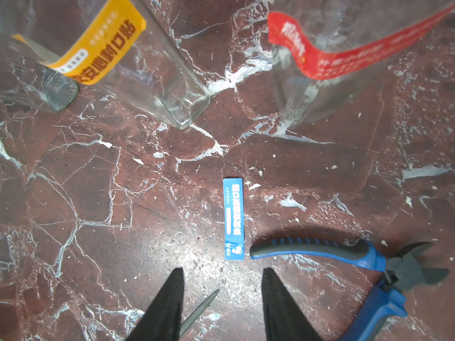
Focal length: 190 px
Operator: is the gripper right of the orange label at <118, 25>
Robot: Yes
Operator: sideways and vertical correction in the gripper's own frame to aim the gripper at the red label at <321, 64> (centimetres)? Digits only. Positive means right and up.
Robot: [4.0, 8.8]
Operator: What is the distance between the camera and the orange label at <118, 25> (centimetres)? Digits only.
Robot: 9.2
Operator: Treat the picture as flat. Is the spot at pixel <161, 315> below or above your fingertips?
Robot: Below
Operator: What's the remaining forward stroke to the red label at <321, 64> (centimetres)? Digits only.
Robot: 2.6
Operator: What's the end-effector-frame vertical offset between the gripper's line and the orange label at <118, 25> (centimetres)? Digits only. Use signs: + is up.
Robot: 10.3
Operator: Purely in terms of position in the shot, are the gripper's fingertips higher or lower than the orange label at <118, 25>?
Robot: Lower
